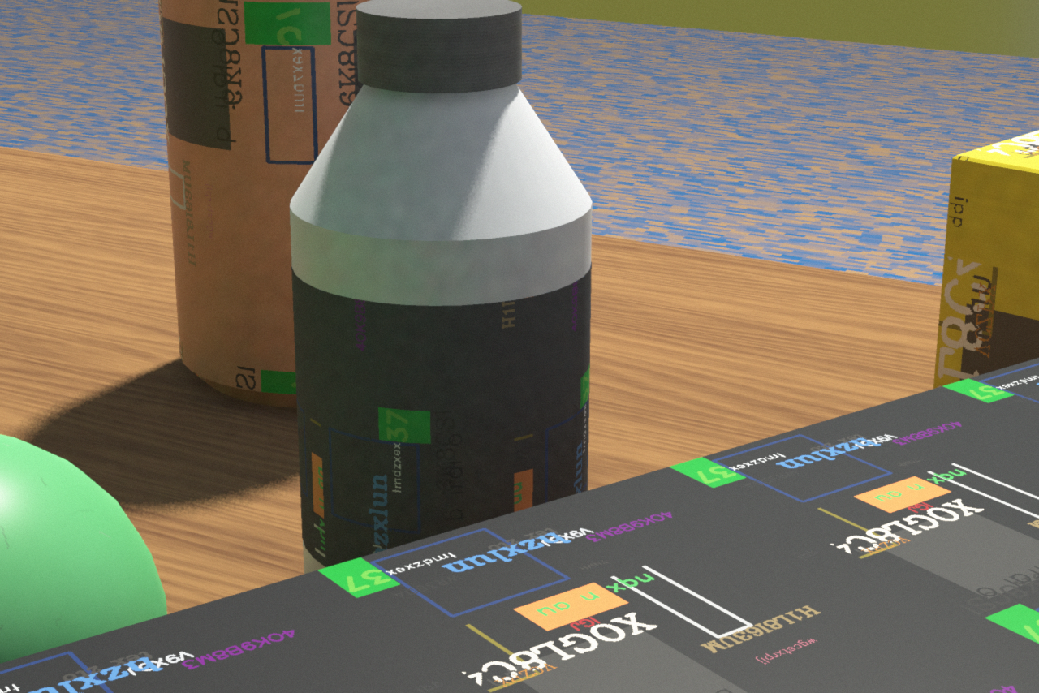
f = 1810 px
| foreground pick, the bottle at (437,291) vs the point at (606,561) | the point at (606,561) |
| the point at (939,483) distance to camera | 0.278m |
| 3D distance between the bottle at (437,291) and the point at (606,561) | 0.079m |
